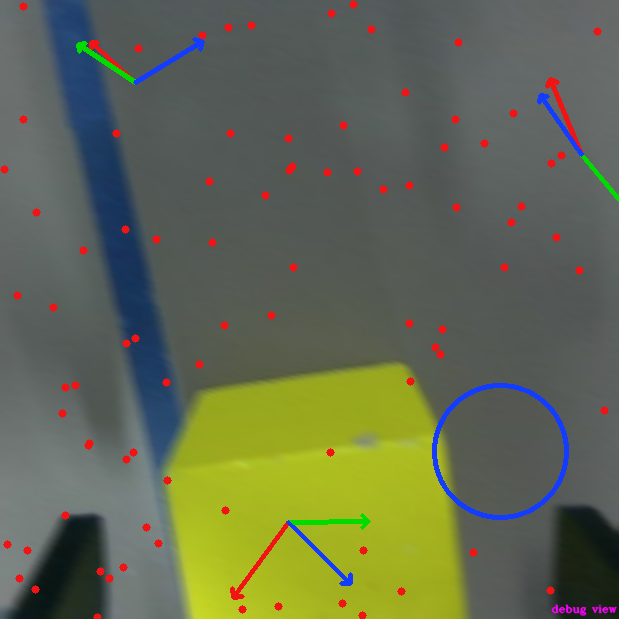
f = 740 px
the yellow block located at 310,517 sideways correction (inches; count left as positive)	0.2
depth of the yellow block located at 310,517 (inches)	5.2
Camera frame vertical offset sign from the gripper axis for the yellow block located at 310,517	up
